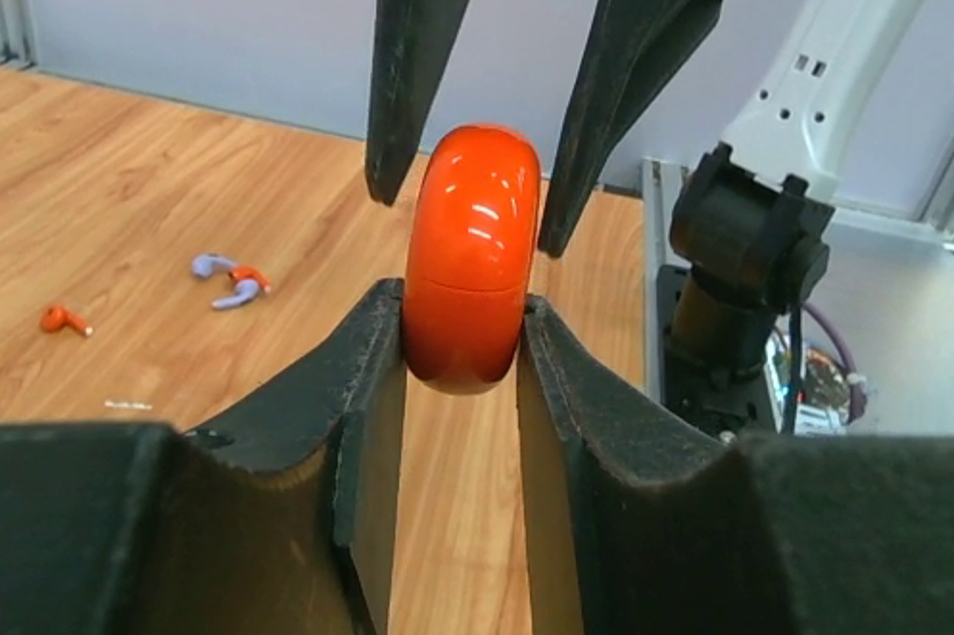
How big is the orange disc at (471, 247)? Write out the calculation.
Real span: about 4.5 cm
Endpoints: (448, 392), (491, 127)
Span in the image = sqrt((491 - 448)^2 + (392 - 127)^2) = 268 px
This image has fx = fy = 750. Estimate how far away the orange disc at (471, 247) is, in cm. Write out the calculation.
Depth = focal length * real span / span in the image = 750 * 4.5 / 268 = 12.6 cm
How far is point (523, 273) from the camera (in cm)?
12.1
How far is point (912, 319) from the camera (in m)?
0.601
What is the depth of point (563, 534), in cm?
6.4
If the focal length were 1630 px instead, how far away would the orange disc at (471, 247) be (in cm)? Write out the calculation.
Depth = focal length * real span / span in the image = 1630 * 4.5 / 268 = 27.4 cm
